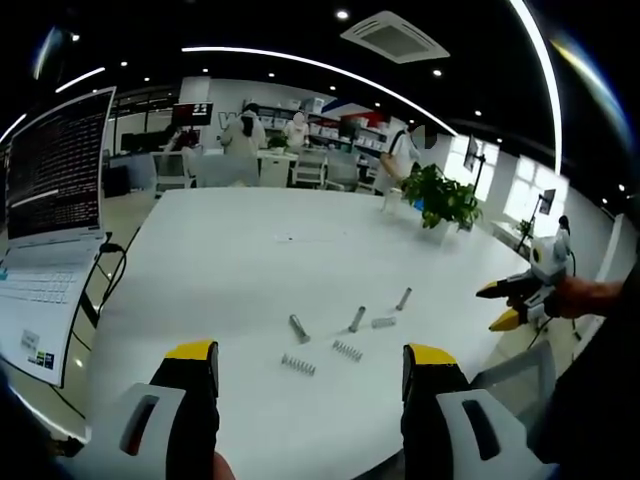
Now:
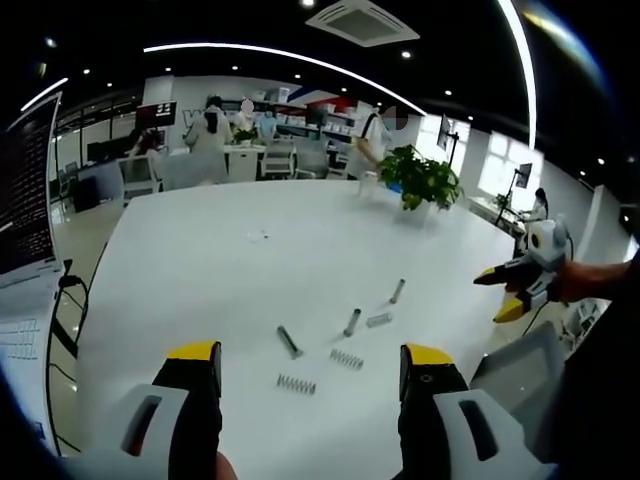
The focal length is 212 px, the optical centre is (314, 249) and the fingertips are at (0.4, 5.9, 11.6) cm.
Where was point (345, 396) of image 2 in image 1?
[342, 382]
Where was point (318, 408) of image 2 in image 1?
[318, 391]
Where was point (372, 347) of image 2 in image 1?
[374, 344]
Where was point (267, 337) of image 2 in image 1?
[278, 323]
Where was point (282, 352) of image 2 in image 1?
[290, 336]
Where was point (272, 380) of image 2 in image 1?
[277, 358]
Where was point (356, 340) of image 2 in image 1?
[360, 336]
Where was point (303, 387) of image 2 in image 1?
[304, 368]
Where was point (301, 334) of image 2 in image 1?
[311, 324]
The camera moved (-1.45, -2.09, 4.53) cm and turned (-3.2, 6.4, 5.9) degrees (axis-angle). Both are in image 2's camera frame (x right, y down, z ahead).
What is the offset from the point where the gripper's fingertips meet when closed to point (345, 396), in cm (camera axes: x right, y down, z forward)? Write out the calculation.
In image 1: (342, 382)
Lens distortion: too large to triangulate
Depth by eye ≈ 23.7 cm
Right of the camera ≈ 4.3 cm
Down from the camera ≈ 20.1 cm
From the fingertips = (right, down, depth) - fingertips = (4.3, 20.1, 23.7) - (0.4, 5.9, 11.6) = (3.9, 14.2, 12.1) cm
Is that point where the fingertips would close? no
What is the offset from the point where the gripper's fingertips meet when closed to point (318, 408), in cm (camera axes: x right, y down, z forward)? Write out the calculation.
In image 1: (318, 391)
Lens distortion: too large to triangulate
Depth by eye ≈ 21.8 cm
Right of the camera ≈ 0.5 cm
Down from the camera ≈ 20.6 cm
From the fingertips = (right, down, depth) - fingertips = (0.5, 20.6, 21.8) - (0.4, 5.9, 11.6) = (0.1, 14.7, 10.2) cm
Is that point where the fingertips would close? no
